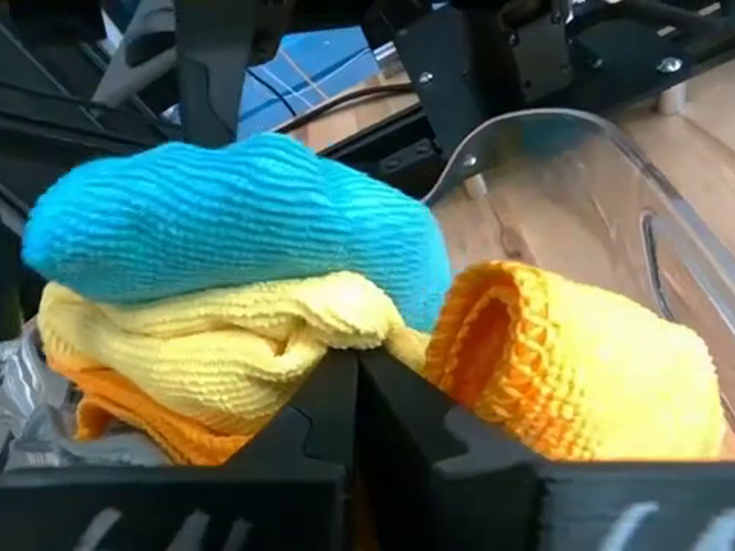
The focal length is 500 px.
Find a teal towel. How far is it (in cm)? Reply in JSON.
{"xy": [182, 219], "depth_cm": 9.3}
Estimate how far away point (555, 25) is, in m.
0.254
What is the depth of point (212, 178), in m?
0.093
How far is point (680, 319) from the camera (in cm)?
19.4
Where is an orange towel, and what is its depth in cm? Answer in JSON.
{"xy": [564, 361], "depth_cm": 7.9}
